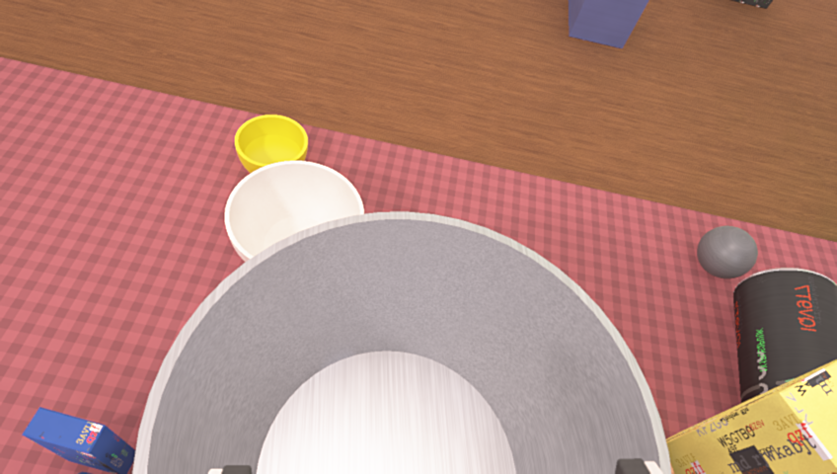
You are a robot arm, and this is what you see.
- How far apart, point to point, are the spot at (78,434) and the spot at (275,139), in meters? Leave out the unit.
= 0.266
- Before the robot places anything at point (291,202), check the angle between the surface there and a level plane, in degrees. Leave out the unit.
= 46
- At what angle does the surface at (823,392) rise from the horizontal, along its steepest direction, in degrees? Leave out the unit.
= 0
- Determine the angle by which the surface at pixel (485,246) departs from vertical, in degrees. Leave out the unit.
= 4
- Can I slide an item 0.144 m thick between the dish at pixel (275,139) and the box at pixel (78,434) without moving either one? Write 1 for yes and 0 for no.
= 1
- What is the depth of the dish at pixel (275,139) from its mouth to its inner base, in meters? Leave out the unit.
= 0.018
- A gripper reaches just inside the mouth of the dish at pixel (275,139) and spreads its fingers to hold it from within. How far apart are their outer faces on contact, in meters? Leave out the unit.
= 0.051
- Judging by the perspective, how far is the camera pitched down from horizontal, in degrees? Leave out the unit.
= 55
